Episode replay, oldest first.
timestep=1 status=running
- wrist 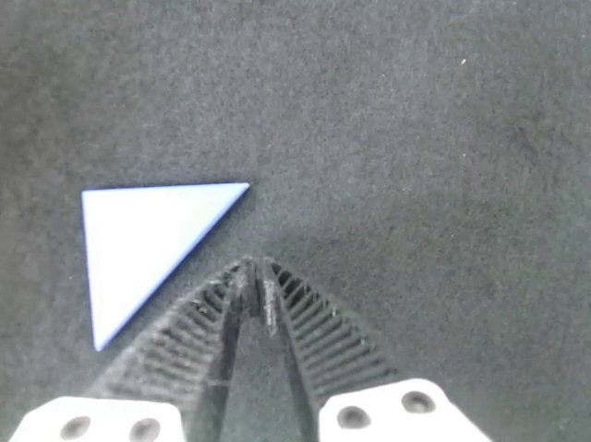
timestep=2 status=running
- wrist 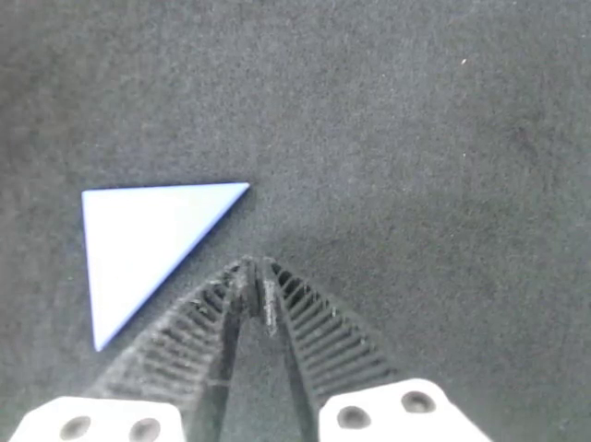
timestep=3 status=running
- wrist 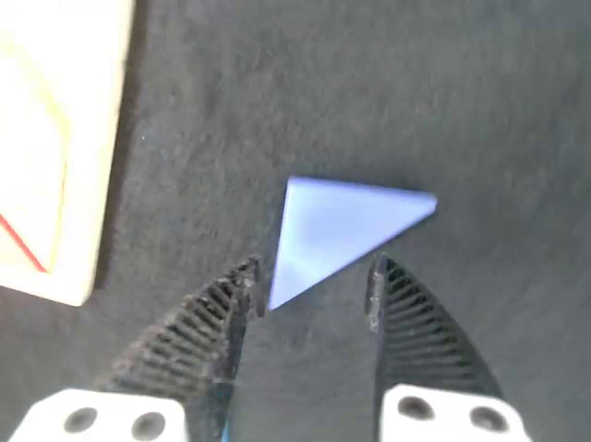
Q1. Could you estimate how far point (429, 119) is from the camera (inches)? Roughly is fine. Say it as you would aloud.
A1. five inches

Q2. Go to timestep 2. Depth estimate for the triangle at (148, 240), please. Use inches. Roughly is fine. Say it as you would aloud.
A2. five inches

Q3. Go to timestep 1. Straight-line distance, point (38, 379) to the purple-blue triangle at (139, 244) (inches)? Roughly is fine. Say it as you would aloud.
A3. two inches

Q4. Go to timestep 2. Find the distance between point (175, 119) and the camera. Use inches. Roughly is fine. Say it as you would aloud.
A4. five inches

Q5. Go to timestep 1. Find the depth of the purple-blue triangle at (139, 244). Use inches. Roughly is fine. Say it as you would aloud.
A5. five inches

